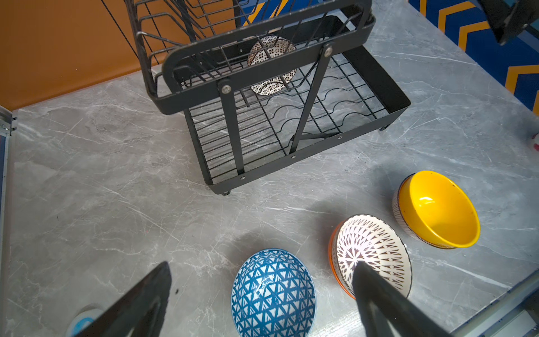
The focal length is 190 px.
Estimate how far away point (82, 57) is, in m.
0.43
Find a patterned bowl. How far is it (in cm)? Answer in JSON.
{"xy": [274, 295], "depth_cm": 29.6}
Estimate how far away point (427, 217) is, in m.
0.33
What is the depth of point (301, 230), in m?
0.34
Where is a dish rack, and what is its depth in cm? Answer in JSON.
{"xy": [253, 132], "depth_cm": 41.2}
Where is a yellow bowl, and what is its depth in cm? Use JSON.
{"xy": [438, 213], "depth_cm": 32.0}
